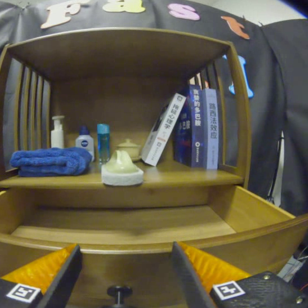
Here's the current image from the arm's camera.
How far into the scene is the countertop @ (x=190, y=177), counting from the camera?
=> 0.37 m
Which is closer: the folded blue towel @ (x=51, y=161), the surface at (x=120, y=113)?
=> The folded blue towel @ (x=51, y=161)
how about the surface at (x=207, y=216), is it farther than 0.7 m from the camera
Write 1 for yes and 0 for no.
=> 0
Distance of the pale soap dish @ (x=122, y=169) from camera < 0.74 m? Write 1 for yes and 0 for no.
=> 1
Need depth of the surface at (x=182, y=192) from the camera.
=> 0.47 m
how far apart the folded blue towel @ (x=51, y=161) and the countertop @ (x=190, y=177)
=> 0.30 m
